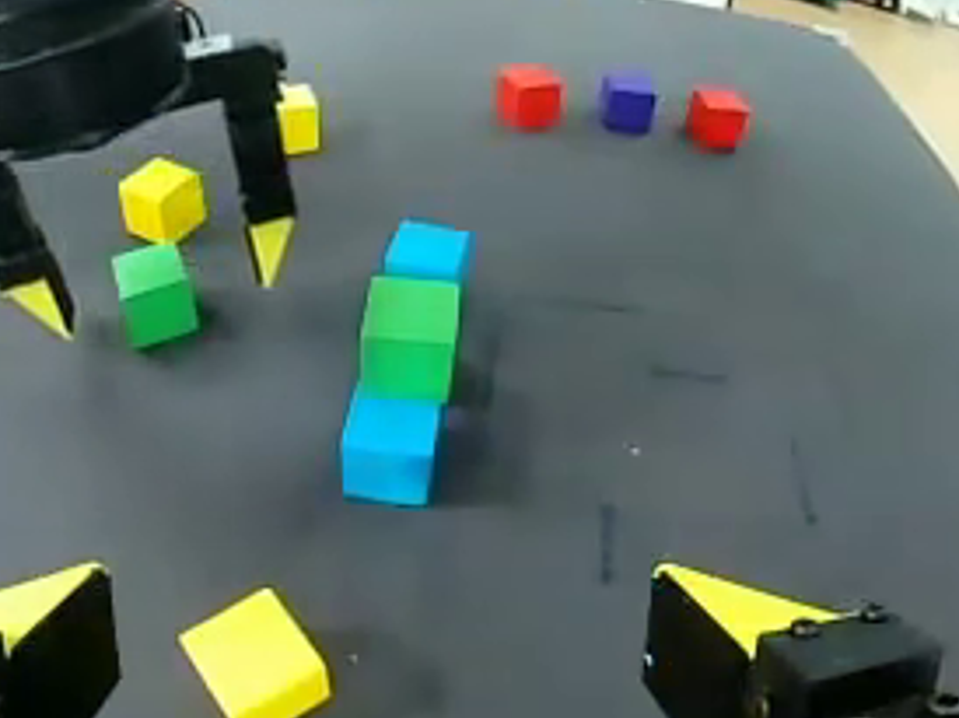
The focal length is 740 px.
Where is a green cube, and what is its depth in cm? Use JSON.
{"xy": [411, 316], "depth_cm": 23.8}
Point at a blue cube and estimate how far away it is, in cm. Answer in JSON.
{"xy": [390, 446], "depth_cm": 23.6}
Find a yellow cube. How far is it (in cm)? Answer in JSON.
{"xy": [257, 660], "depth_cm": 18.1}
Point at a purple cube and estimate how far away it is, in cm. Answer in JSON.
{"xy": [631, 99], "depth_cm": 44.3}
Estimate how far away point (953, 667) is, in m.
0.19
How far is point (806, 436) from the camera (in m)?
0.28
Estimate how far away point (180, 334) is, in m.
0.31
